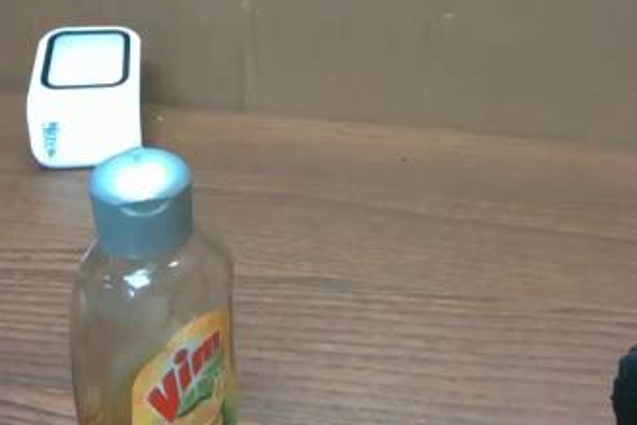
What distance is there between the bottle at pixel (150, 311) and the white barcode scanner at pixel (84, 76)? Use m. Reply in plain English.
The direct distance between the bottle at pixel (150, 311) and the white barcode scanner at pixel (84, 76) works out to 0.381 m.

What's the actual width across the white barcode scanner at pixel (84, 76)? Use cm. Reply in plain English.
A gripper closing on the white barcode scanner at pixel (84, 76) needs an opening of about 8.8 cm.

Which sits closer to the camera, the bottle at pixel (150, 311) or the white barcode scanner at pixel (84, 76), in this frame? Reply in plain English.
Between the bottle at pixel (150, 311) and the white barcode scanner at pixel (84, 76), the one closer to the camera is the bottle.

